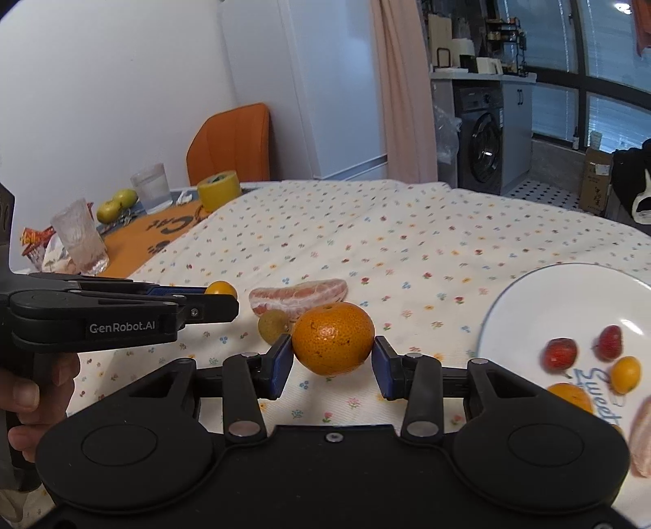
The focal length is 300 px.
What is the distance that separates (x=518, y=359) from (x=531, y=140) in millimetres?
2627

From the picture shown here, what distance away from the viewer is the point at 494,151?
1624mm

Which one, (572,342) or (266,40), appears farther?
(266,40)

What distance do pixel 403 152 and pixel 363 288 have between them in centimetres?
100.5

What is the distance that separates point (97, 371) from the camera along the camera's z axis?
225mm

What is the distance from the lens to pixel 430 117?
1.084 metres

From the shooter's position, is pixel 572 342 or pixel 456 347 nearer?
pixel 572 342

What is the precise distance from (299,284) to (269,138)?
982mm

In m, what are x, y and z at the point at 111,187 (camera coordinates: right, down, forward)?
(-0.922, -0.336, 0.976)

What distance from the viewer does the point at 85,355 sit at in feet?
0.801

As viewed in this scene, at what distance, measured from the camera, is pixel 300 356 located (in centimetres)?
13.3

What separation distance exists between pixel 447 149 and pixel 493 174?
0.627 m

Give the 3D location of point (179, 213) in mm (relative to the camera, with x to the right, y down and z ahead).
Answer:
(-311, -112, 547)

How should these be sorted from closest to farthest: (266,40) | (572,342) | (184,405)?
1. (184,405)
2. (572,342)
3. (266,40)

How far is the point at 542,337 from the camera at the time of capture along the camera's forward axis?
175 mm

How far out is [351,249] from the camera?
32.9 cm

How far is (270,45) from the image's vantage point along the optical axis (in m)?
0.815

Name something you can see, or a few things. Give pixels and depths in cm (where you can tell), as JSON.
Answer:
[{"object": "kumquat", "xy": [625, 373]}, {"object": "orange chair", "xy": [230, 140], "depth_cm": 106.8}, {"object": "large orange mandarin", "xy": [334, 344], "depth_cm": 12.7}, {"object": "peeled pomelo segment", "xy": [299, 296], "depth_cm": 24.6}, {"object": "white plate", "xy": [529, 293], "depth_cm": 18.5}, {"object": "small brownish round fruit", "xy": [274, 324], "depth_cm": 22.6}]
